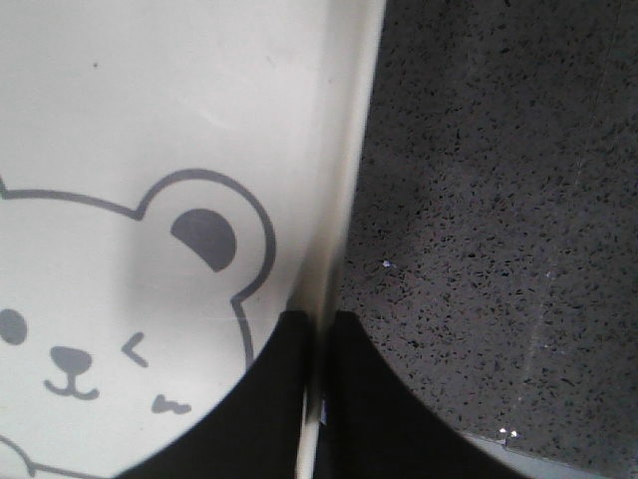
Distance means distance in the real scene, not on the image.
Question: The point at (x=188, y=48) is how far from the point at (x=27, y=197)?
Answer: The vector from the point at (x=27, y=197) to the point at (x=188, y=48) has a length of 5.6 centimetres.

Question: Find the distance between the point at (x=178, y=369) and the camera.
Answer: From the viewpoint of this photo, the point at (x=178, y=369) is 13.0 centimetres away.

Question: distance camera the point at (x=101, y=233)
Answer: The camera is separated from the point at (x=101, y=233) by 12.4 centimetres.

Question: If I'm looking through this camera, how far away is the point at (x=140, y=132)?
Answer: The distance between the lens and the point at (x=140, y=132) is 11.9 centimetres.

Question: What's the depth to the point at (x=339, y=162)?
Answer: Seen from the camera, the point at (x=339, y=162) lies at a depth of 12.0 centimetres.

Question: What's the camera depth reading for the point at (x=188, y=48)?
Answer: The estimated depth of the point at (x=188, y=48) from the camera is 11.3 centimetres.

